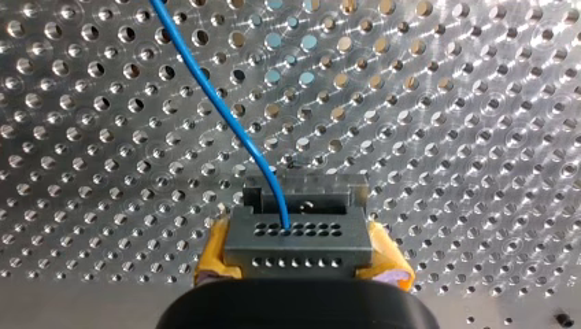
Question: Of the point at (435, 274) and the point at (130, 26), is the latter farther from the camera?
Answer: nope

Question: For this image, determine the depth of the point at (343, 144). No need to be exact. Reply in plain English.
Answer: From the lens, the point at (343, 144) is about 258 millimeters away.

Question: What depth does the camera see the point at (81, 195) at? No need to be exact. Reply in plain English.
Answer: The camera is separated from the point at (81, 195) by 273 millimeters.

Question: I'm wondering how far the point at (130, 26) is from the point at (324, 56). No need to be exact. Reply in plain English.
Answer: The distance of the point at (324, 56) from the point at (130, 26) is about 108 millimeters.

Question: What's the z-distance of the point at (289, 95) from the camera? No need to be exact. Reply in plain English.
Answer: The depth of the point at (289, 95) is 247 millimeters.

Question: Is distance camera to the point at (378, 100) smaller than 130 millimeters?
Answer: nope

